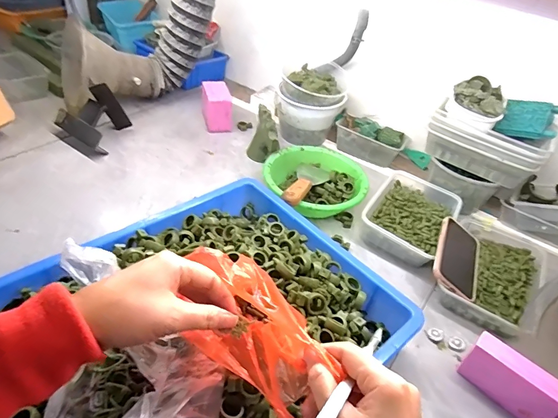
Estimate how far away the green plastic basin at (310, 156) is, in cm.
77.4
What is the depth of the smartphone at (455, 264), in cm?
65.1
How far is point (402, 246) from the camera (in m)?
0.719
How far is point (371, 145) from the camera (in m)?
0.894
